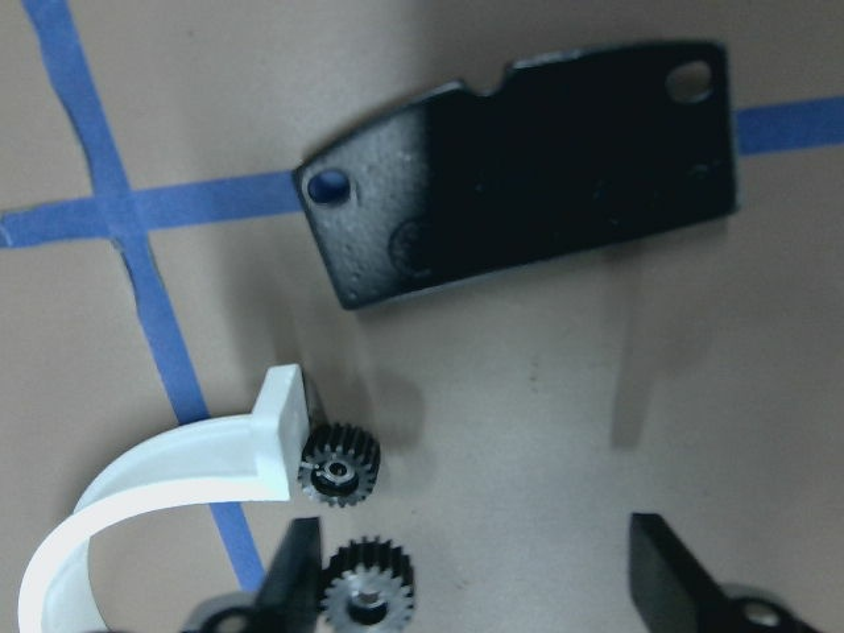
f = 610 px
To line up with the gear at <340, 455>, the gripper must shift left.
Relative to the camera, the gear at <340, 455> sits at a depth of 15.9 cm.
